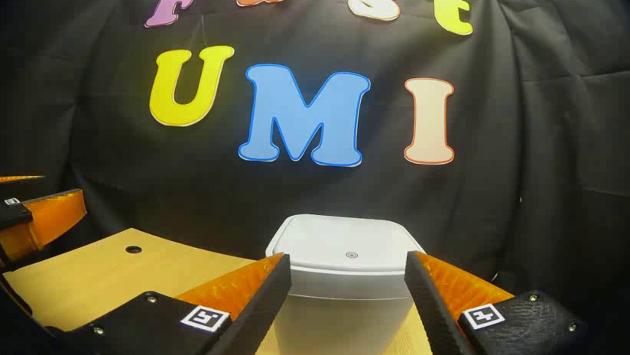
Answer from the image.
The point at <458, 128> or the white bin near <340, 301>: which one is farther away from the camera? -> point at <458, 128>
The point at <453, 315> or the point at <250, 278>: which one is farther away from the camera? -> point at <250, 278>
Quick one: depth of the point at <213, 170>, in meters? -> 0.672
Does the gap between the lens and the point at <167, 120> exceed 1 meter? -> no
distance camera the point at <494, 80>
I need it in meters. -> 0.591
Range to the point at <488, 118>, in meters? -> 0.616
